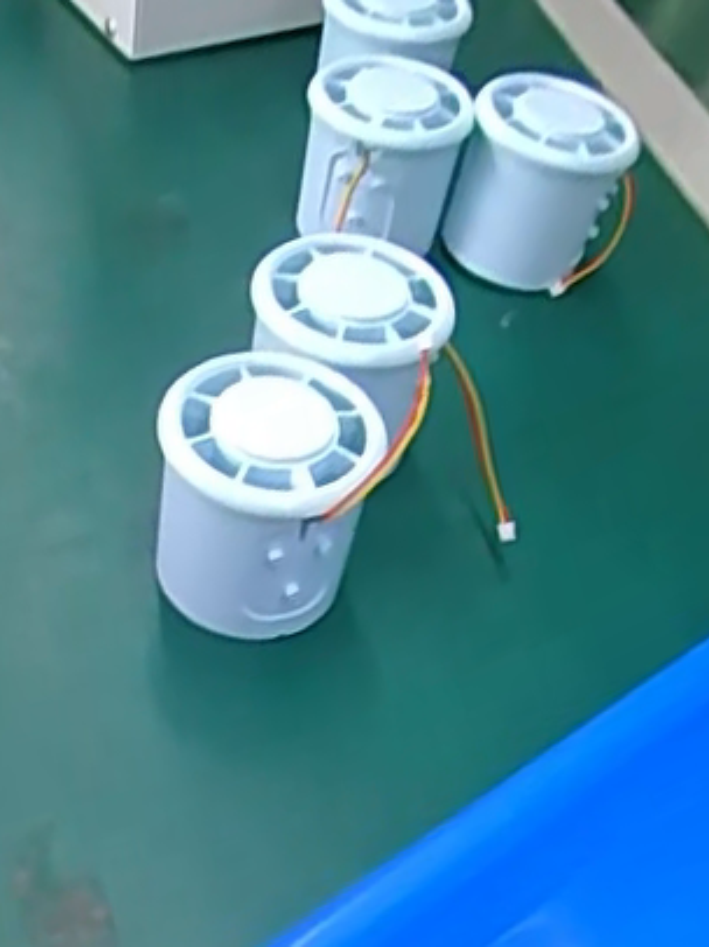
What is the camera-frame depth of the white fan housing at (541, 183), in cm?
48.5
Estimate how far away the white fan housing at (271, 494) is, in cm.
35.8
